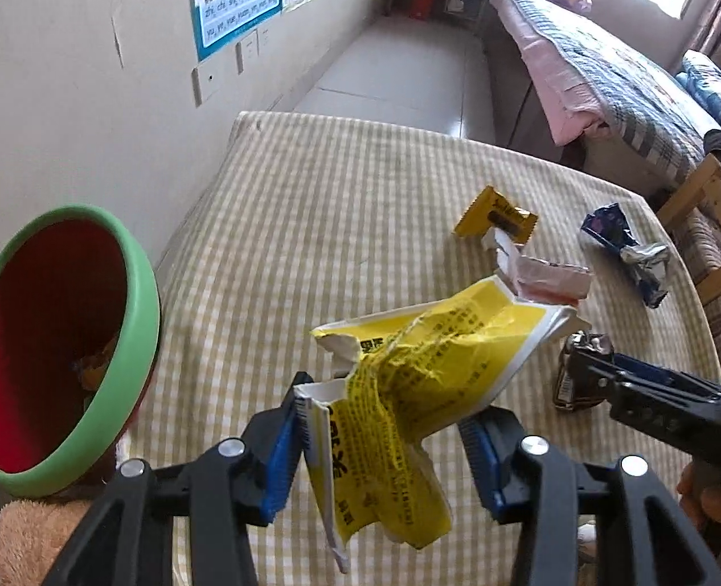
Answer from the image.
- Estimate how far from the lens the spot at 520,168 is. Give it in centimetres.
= 35.1
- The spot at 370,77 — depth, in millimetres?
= 1271
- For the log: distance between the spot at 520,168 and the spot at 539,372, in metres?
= 0.240
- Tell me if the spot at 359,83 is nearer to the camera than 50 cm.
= No.
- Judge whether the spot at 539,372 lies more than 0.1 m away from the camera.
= Yes.
